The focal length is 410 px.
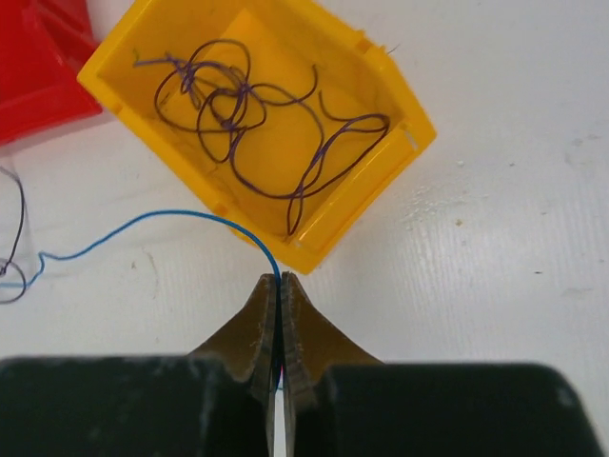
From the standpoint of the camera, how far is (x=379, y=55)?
0.21 meters

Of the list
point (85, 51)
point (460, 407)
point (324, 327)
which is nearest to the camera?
point (460, 407)

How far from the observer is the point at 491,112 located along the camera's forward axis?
27.4 cm

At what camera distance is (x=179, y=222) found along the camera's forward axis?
31.0cm

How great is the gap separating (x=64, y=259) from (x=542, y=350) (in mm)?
360

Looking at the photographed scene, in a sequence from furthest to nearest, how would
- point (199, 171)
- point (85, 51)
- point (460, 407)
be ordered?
1. point (85, 51)
2. point (199, 171)
3. point (460, 407)

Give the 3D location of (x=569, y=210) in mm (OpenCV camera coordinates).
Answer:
(167, -11, 267)

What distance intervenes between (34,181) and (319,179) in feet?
0.79

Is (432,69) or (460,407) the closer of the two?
(460,407)

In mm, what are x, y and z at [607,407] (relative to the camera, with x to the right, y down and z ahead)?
(190, 113, 265)

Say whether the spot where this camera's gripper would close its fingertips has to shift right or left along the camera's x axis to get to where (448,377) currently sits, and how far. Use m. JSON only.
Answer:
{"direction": "right", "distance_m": 0.023}

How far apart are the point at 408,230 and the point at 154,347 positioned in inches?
8.27

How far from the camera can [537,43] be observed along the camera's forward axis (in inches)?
10.66

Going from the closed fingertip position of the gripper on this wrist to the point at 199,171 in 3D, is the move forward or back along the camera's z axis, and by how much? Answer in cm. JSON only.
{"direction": "forward", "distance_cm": 7.5}

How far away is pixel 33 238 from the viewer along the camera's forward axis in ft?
1.07

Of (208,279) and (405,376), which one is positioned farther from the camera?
(208,279)

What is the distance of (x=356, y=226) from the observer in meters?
0.29

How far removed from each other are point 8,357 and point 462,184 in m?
0.39

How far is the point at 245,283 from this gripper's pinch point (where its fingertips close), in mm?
157

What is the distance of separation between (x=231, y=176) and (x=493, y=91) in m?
0.19

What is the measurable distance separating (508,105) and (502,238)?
3.42 inches

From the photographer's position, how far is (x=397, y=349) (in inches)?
11.16

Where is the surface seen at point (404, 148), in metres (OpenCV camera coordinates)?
(0.059, -0.048, 0.248)

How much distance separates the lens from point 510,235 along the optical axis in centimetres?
27.2

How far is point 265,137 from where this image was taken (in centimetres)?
29.5

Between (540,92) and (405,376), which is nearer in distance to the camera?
(405,376)

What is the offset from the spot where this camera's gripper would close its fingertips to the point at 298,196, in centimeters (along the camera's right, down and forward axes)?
(0.6, -3.9, 12.8)
